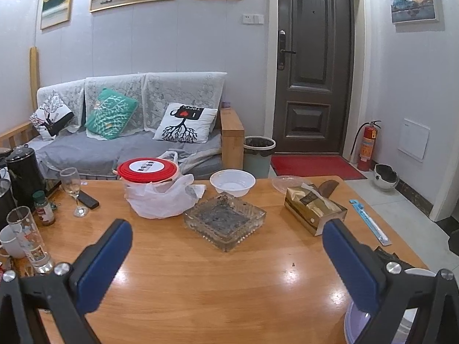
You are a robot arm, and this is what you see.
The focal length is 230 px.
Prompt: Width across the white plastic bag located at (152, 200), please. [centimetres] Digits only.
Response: 9.1

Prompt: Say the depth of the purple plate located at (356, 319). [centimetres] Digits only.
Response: 24.9

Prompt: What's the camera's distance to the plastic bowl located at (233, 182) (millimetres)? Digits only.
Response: 751

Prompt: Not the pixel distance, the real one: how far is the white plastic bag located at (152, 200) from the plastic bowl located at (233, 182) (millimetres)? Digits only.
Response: 308

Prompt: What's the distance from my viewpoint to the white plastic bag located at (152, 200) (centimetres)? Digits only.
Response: 52.2

